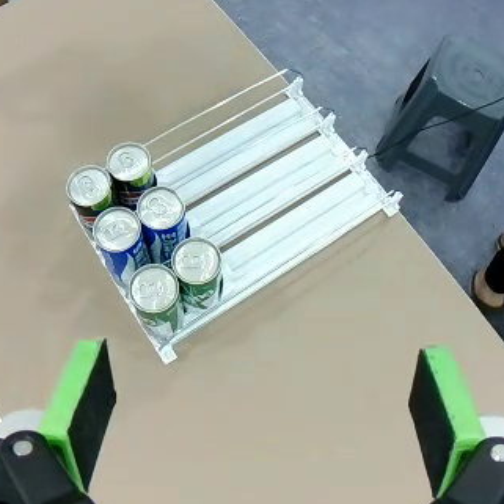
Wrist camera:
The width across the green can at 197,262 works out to 4.5cm.
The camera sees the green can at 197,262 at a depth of 58.0cm.
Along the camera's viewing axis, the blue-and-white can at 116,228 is 58.7cm out.
